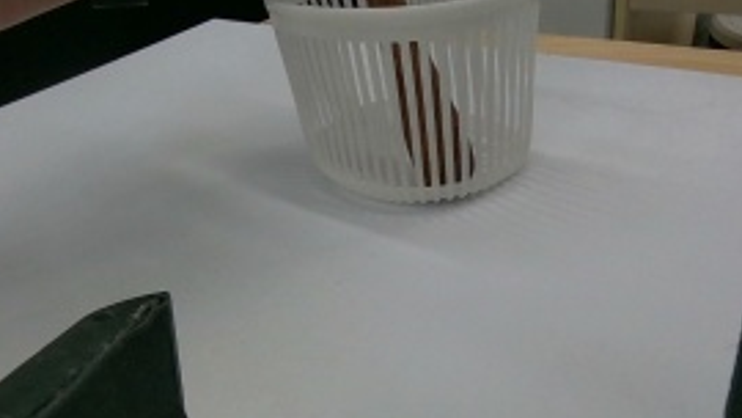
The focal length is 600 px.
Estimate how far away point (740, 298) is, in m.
0.217
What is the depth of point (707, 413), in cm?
18.2
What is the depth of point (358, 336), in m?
0.231
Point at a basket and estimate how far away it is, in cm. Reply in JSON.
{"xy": [410, 83], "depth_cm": 25.4}
